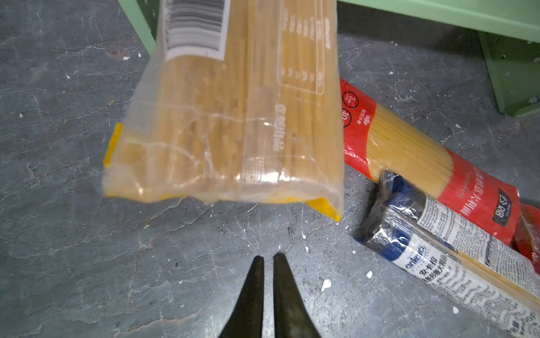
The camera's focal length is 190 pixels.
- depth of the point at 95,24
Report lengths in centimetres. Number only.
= 21.8
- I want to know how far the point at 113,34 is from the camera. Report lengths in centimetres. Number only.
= 21.9
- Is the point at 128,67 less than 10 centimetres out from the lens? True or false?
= false
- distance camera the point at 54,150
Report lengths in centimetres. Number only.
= 18.4
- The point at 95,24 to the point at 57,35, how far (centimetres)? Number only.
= 3.9
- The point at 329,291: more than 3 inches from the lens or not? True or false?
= true
